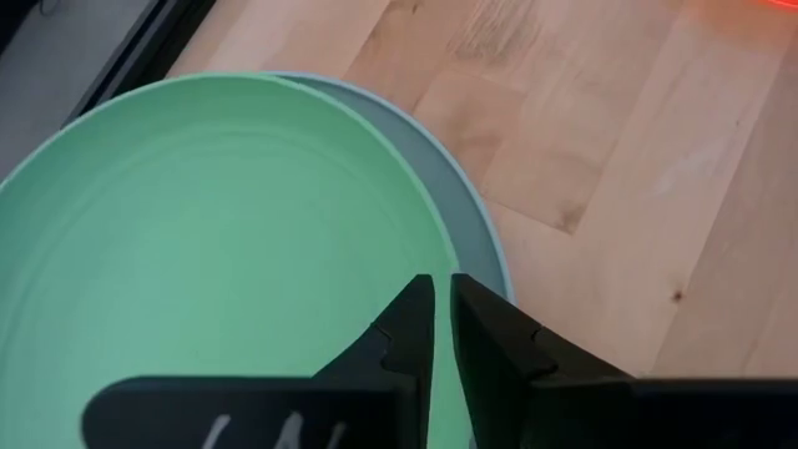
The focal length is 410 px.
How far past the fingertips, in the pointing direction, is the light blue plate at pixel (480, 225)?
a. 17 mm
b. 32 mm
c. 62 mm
c. 62 mm
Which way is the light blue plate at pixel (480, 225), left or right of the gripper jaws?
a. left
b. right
b. right
